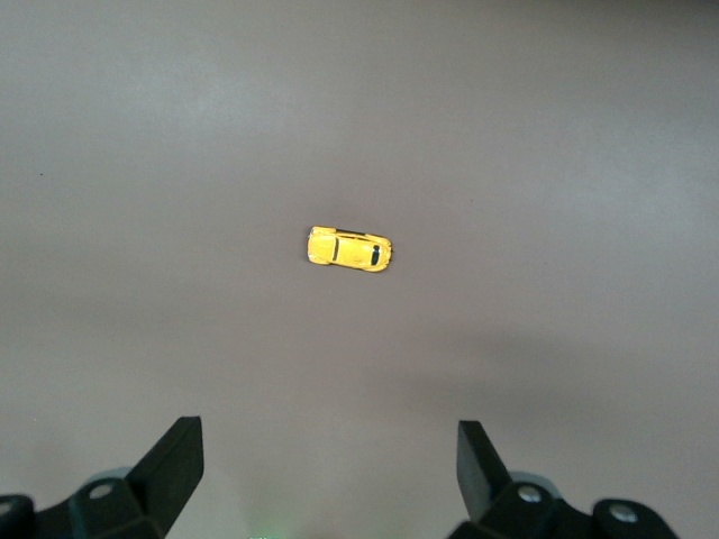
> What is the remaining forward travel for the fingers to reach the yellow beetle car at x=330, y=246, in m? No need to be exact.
approximately 0.39 metres
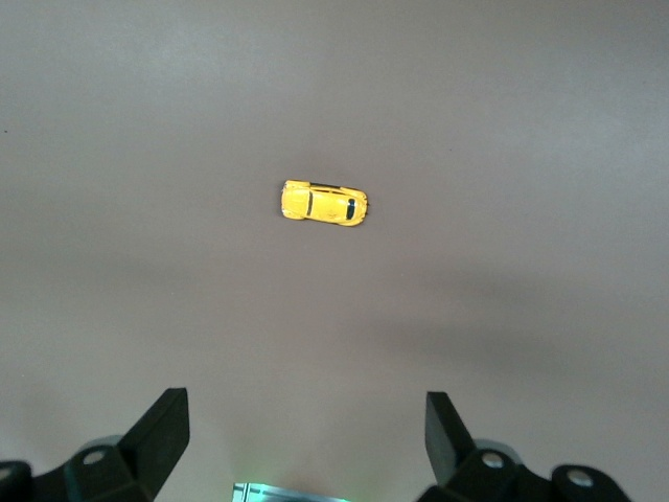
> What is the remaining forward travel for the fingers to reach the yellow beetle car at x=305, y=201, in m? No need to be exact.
approximately 0.34 metres
